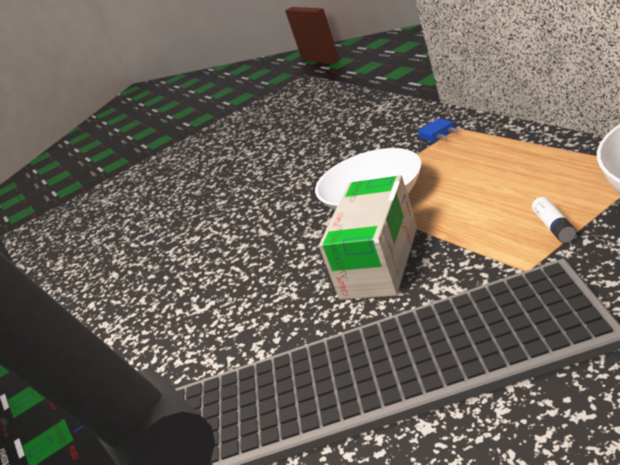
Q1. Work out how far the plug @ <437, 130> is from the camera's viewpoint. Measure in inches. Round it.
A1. 41

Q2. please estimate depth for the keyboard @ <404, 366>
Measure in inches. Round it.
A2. 25

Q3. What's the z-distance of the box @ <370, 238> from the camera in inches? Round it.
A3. 29

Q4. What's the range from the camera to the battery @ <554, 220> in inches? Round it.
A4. 29

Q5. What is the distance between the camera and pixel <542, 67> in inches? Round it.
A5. 55

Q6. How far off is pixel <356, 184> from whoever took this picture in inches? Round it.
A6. 33

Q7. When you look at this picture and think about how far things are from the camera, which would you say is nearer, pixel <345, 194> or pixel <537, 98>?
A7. pixel <345, 194>

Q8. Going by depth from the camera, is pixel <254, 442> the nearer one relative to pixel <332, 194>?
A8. yes

